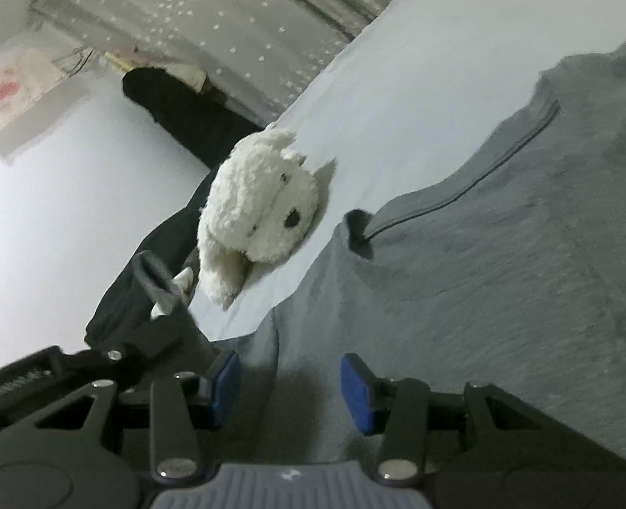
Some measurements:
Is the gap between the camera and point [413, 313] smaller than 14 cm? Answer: no
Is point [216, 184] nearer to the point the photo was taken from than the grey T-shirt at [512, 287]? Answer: no
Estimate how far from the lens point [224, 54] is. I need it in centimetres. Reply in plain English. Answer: From the viewpoint of this photo, point [224, 54] is 208.8 cm away.
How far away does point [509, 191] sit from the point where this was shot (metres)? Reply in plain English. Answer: From the lens, point [509, 191] is about 0.172 m away.
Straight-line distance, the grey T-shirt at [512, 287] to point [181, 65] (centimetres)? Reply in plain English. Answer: As the crow flies, the grey T-shirt at [512, 287] to point [181, 65] is 253.5 cm.
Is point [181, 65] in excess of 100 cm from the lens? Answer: yes
